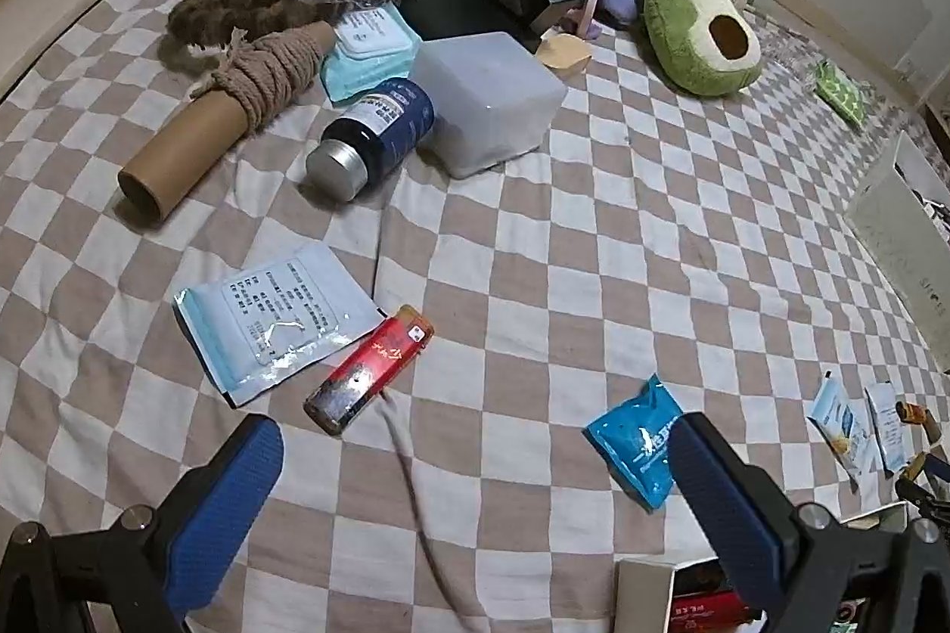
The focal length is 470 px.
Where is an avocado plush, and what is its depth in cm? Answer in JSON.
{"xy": [696, 24], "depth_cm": 44.2}
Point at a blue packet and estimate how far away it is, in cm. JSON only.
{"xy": [643, 440], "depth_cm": 25.0}
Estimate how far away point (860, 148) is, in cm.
64.0
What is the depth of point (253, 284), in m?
0.231
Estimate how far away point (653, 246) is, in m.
0.352
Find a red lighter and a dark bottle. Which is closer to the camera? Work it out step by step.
Red lighter: pixel (370, 372), depth ≈ 23.1 cm
Dark bottle: pixel (378, 138), depth ≈ 27.4 cm
Comparison: 23.1 < 27.4
Answer: red lighter
